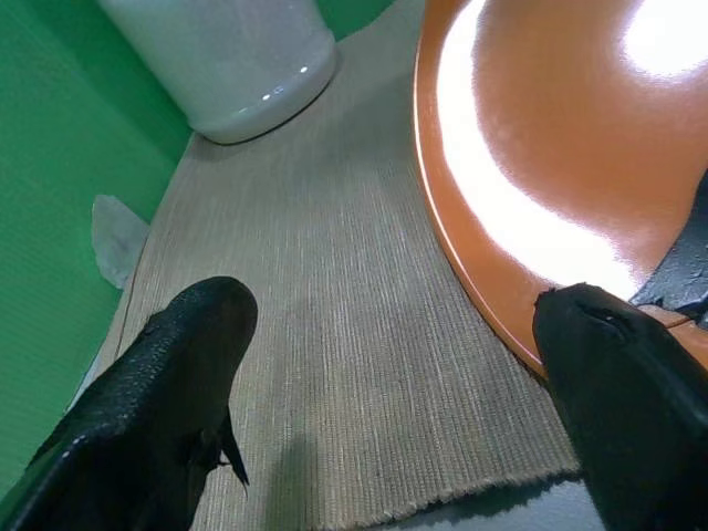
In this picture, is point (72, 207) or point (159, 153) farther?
point (159, 153)

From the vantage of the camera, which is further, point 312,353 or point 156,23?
point 156,23

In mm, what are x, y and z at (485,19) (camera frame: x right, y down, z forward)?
(50, -96, 175)

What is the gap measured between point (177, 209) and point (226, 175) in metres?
0.035

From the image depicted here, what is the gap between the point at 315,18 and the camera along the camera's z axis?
0.928 ft

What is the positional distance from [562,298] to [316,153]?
0.175 meters

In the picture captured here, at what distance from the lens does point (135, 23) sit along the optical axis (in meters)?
0.252

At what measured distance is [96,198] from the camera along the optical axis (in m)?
0.234

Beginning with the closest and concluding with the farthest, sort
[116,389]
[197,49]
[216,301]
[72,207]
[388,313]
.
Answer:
[116,389] < [216,301] < [388,313] < [72,207] < [197,49]

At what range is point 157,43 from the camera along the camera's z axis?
0.851ft

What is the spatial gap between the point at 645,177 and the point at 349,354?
100 mm

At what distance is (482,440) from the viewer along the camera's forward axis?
109 millimetres

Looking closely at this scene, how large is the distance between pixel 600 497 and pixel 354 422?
0.068 m

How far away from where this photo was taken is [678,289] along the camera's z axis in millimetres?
100

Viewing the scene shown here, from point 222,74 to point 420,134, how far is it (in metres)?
0.161

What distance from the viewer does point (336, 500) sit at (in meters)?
0.117

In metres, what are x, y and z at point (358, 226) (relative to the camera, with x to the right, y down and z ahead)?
(0.001, -0.016, 0.183)

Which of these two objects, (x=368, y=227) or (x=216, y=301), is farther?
(x=368, y=227)

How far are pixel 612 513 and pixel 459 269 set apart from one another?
0.074 m

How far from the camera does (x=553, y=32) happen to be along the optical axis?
0.528 ft

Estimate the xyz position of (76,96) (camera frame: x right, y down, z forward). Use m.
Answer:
(-0.150, -0.090, 0.241)

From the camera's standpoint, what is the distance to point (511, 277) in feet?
0.417

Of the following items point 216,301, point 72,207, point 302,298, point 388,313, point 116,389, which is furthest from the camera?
point 72,207
